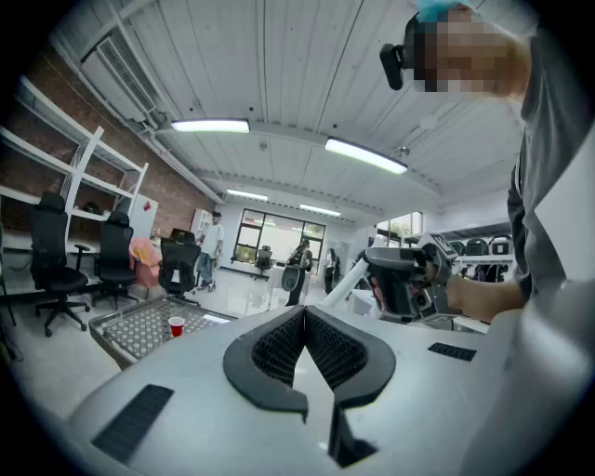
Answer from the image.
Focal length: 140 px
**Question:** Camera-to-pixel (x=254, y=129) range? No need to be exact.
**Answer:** ~1.7 m

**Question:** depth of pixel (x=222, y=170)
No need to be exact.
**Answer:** ~3.3 m

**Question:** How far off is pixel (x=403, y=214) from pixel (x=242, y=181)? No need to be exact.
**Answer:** ~5.0 m

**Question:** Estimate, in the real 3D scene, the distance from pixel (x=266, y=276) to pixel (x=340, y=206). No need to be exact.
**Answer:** ~3.6 m

